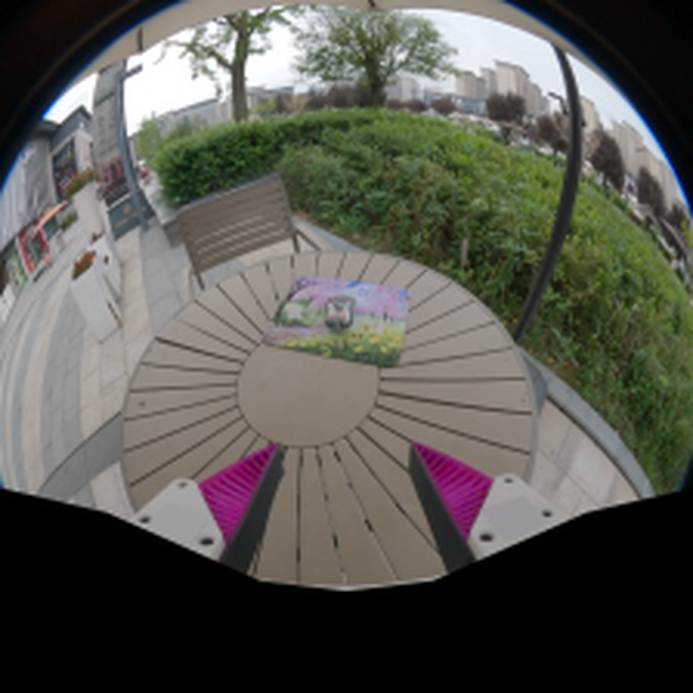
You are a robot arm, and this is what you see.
Give me the range from the camera to the spot at pixel x=146, y=499.
(A) 591mm
(B) 302mm
(C) 154mm
(D) 1156mm
B
Give me the range from the camera to the spot at pixel x=558, y=332.
(A) 678mm
(B) 397mm
(C) 1158mm
(D) 232mm
C
Give me the range from the camera to the spot at pixel x=258, y=171.
(A) 1413mm
(B) 2902mm
B
Give me the range from the camera to the spot at pixel x=295, y=239.
(A) 2221mm
(B) 1145mm
B
